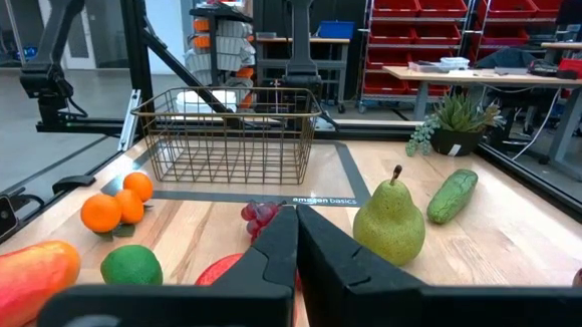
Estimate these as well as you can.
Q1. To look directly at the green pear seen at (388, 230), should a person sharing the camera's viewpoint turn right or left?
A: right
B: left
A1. A: right

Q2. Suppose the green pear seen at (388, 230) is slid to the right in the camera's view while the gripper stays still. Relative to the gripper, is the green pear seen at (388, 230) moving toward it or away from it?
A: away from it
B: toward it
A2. A: away from it

